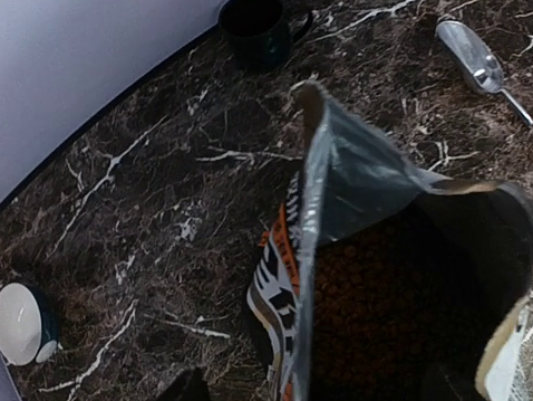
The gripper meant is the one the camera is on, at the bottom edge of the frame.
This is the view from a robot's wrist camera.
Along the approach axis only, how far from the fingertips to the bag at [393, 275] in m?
0.154m

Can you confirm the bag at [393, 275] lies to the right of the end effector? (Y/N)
Y

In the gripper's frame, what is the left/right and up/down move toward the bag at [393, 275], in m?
right 0.057m, then down 0.080m

